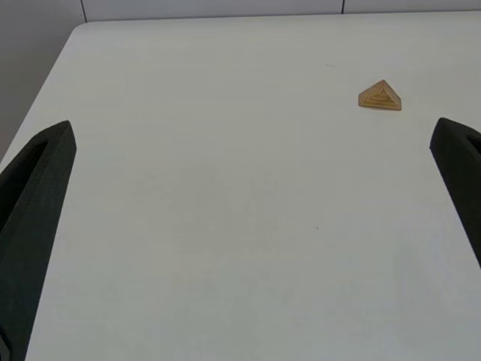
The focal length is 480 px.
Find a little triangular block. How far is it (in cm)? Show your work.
Location: (380, 97)
Opposite edges: (361, 92), (399, 96)
Span in pixels = √((399 − 361)² + (96 − 92)²) = 38 px
True span ≈ 4.2 cm
Distance = focal length × true span ÷ span in pixels = 480 × 4.2 ÷ 38 = 53.1 cm
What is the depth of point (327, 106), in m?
0.547
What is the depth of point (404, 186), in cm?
44.8
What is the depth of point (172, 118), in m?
0.535
